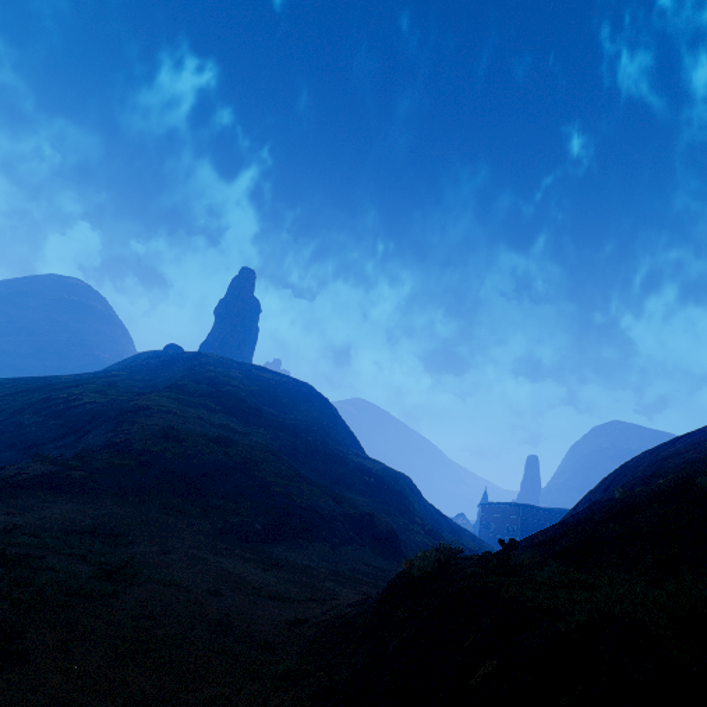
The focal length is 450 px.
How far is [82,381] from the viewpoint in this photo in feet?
209

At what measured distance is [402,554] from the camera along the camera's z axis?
125 feet

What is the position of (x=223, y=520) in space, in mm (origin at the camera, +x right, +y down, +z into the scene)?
(-7470, 9632, 26117)

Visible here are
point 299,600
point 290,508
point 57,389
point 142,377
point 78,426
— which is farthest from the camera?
point 142,377

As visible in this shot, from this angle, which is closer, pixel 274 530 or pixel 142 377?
pixel 274 530

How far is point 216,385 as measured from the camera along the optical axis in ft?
213

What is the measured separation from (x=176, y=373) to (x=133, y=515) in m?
52.1

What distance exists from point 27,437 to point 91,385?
19666mm

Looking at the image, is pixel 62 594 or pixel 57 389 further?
pixel 57 389

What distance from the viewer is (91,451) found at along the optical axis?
2800cm

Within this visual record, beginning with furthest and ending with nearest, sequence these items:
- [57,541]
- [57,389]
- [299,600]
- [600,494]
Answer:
[57,389] → [600,494] → [57,541] → [299,600]

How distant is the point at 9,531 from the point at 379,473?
5107cm

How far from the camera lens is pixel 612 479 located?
29.0 m

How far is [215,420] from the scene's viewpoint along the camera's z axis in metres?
50.3

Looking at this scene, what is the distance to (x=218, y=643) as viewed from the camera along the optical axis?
9.06 m

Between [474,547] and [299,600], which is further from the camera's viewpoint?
[474,547]

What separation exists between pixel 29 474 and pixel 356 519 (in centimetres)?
2309

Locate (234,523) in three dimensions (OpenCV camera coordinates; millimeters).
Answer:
(-6894, 9888, 26360)

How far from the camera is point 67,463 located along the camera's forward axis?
25467 mm

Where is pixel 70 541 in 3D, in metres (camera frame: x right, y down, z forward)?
(-9.78, 6.50, 15.81)

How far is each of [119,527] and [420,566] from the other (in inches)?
579

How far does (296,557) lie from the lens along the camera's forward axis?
2561 centimetres

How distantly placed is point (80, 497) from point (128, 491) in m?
2.66
